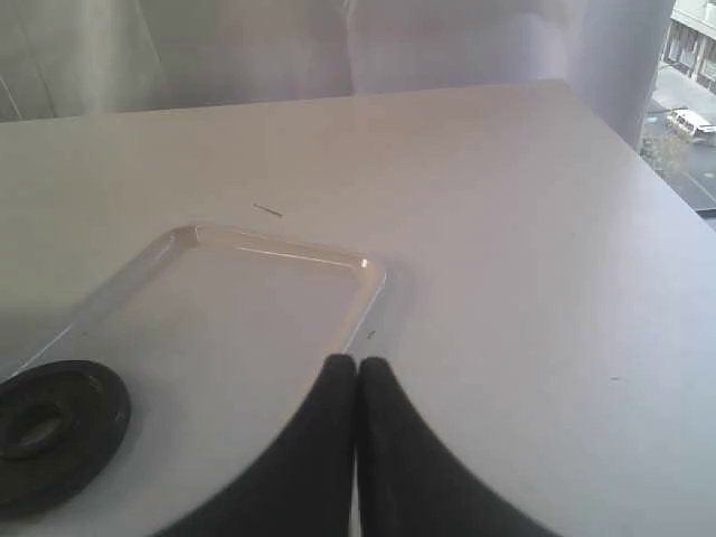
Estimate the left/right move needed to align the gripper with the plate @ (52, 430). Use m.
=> Left 0.168 metres.
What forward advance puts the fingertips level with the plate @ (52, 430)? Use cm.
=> 15.6 centimetres.
